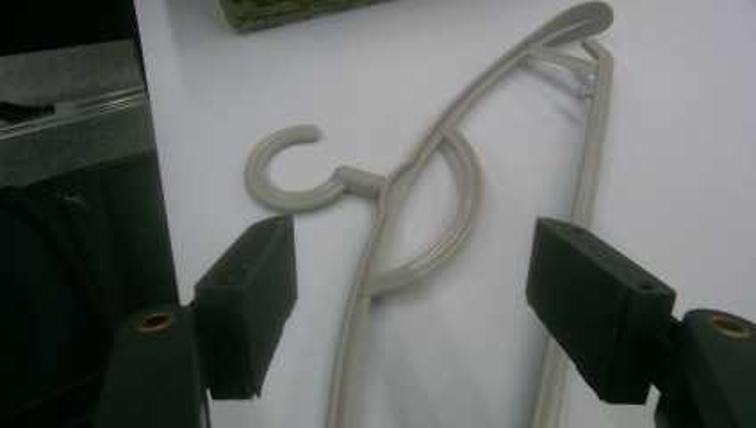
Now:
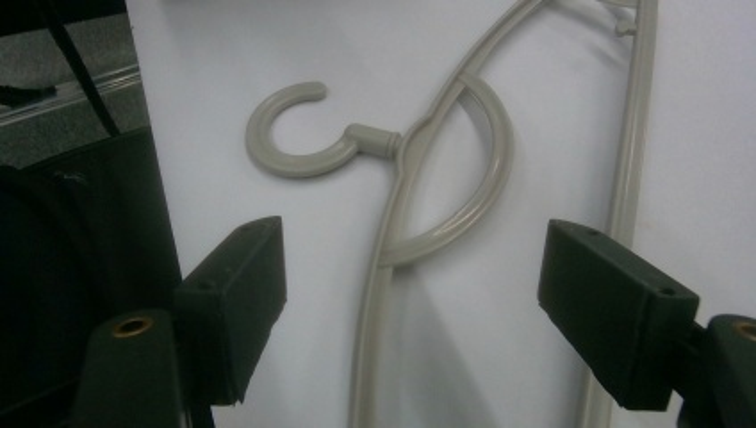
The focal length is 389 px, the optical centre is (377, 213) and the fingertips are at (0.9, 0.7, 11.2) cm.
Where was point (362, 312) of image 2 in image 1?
[341, 337]
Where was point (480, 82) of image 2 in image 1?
[457, 134]
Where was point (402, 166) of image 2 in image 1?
[383, 206]
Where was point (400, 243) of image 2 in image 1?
[379, 275]
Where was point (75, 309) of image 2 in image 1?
[71, 327]
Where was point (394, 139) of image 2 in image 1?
[378, 182]
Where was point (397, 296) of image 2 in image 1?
[373, 324]
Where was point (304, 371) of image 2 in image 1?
[285, 389]
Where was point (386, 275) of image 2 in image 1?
[364, 303]
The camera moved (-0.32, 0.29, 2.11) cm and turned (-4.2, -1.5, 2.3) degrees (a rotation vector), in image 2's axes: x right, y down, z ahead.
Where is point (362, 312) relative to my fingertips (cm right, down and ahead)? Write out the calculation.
Same point in image 1: (341, 337)
Lens distortion: small
With the camera's turn undone = (341, 337) rotated by (4.2, 1.5, -2.3) degrees = (356, 307)
Shift in x = 356 - 362 = -6 px, too small to triangulate
Estimated depth ~ 15.1 cm
Right of the camera = (x - centre x) * depth / focal length = (362 - 377) * 15.1 / 389 = -0.6 cm
Down from the camera = (y - centre y) * depth / focal length = (312 - 213) * 15.1 / 389 = 3.8 cm
From the fingertips = (right, down, depth) - fingertips = (-0.6, 3.8, 15.1) - (0.9, 0.7, 11.2) = (-1.5, 3.1, 3.9) cm
Is that point where the fingertips would close? no
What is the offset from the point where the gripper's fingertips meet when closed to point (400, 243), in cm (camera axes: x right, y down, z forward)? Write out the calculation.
Same point in image 1: (379, 275)
Lens distortion: small
With the camera's turn undone = (379, 275) rotated by (4.2, 1.5, -2.3) degrees = (391, 246)
Shift in x = 391 - 400 = -9 px, too small to triangulate
Estimated depth ~ 16.3 cm
Right of the camera = (x - centre x) * depth / focal length = (400 - 377) * 16.3 / 389 = 1.0 cm
Down from the camera = (y - centre y) * depth / focal length = (243 - 213) * 16.3 / 389 = 1.3 cm
From the fingertips = (right, down, depth) - fingertips = (1.0, 1.3, 16.3) - (0.9, 0.7, 11.2) = (0.1, 0.6, 5.1) cm
Is that point where the fingertips would close? no
